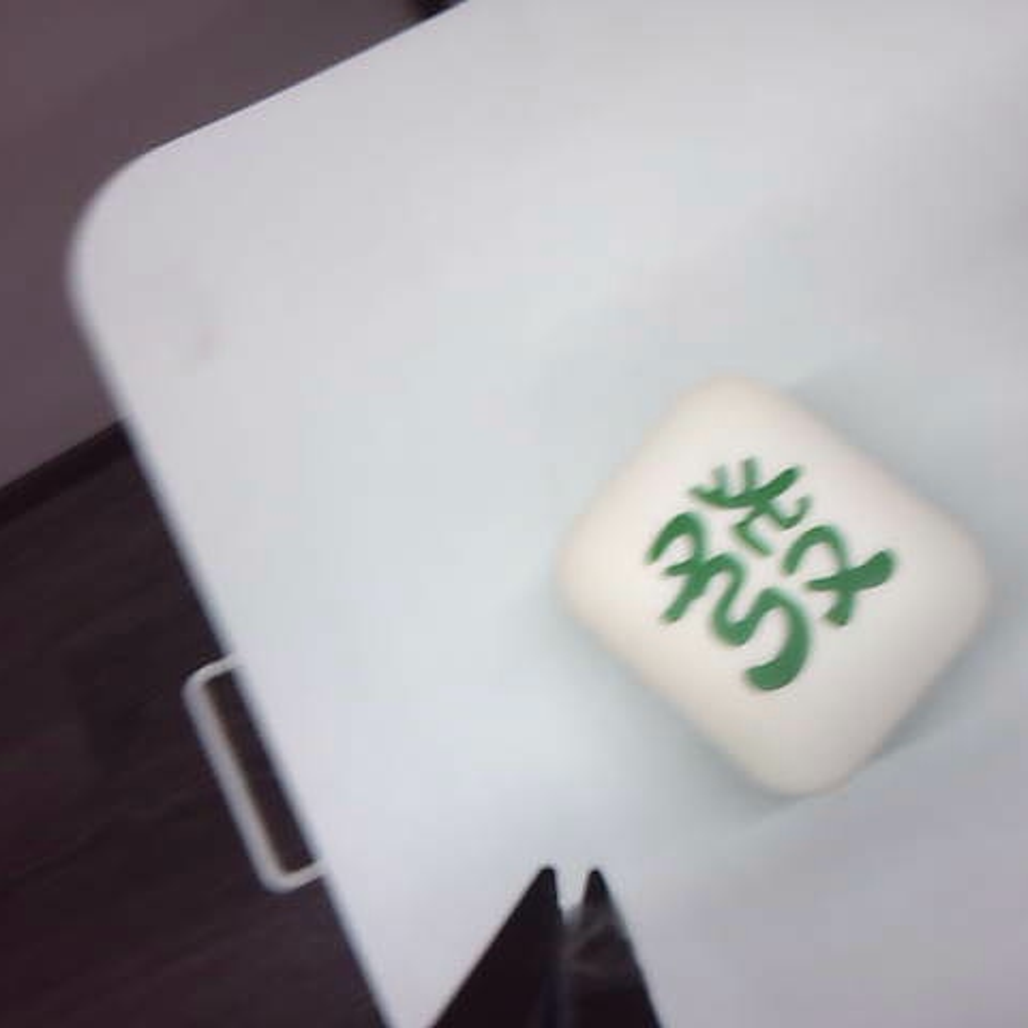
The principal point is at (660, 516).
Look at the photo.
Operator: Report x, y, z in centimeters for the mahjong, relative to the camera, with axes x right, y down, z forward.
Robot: [2.8, 1.6, 24.2]
